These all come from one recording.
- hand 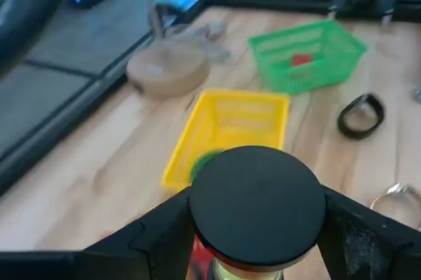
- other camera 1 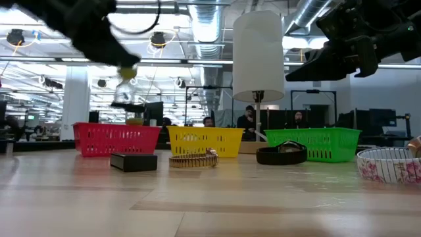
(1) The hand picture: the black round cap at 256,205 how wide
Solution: 43mm.
